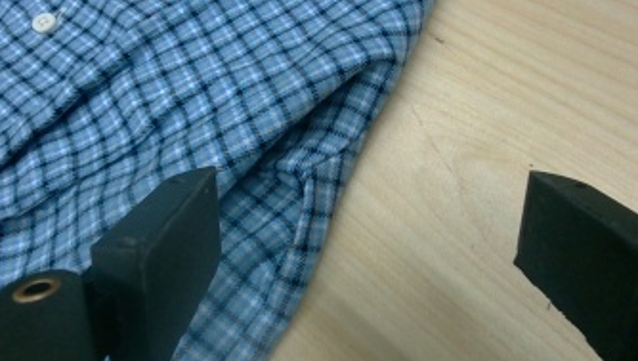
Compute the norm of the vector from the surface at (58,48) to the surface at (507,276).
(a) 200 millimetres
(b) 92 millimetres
a
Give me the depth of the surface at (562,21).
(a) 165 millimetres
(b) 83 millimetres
a
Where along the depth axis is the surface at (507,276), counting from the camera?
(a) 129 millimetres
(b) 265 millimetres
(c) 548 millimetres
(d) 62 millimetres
a
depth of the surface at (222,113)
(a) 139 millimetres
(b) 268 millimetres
a
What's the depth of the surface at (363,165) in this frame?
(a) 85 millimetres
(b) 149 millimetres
b
